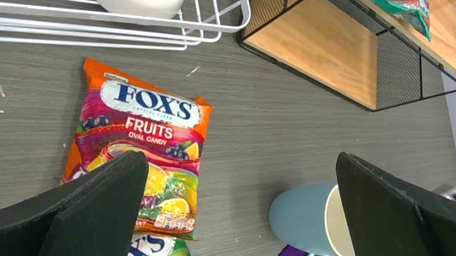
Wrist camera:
- Assuming the gripper stays put, which way should the orange-red candy bag at pixel (129, 114) be moved to align with it? Answer left or right.
= right
- moving the gripper 7 in forward: do the fingertips end up past the orange-red candy bag at pixel (129, 114)?
= yep
